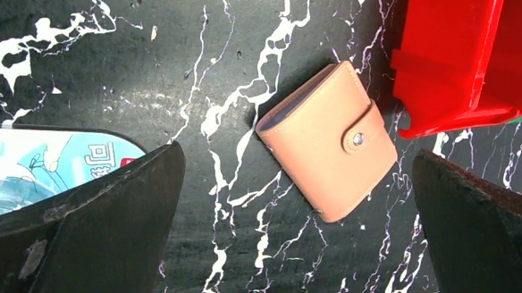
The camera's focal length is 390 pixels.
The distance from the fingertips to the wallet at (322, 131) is 4.4 inches.
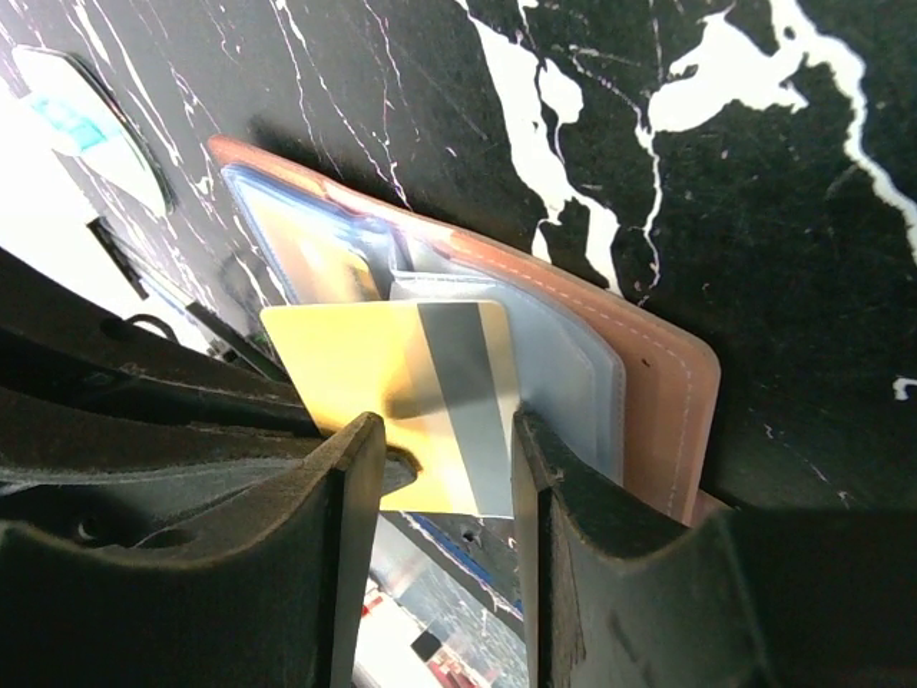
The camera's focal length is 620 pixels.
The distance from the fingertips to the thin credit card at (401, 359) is 0.8 inches.
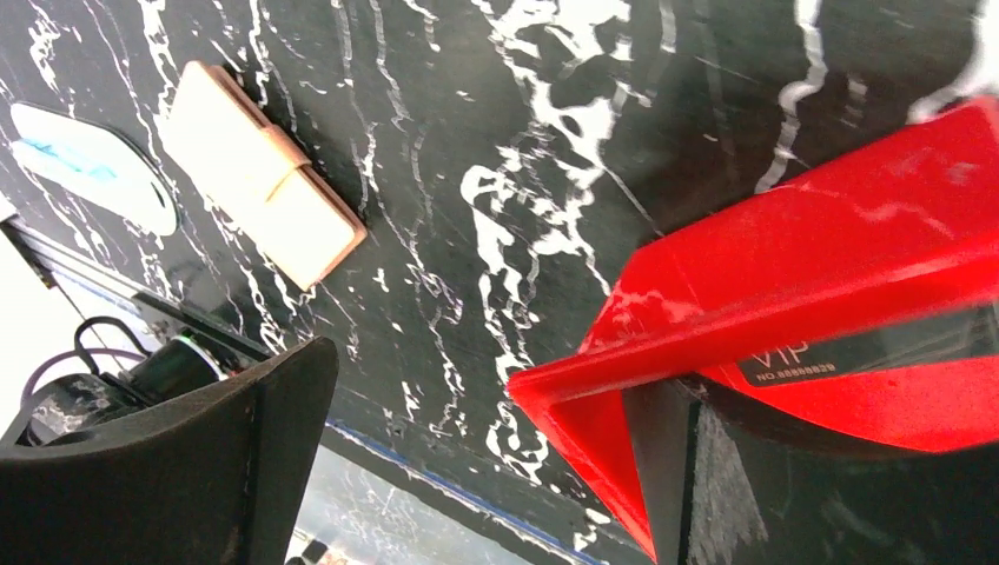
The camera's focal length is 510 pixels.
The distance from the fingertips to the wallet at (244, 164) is 6.5 inches.
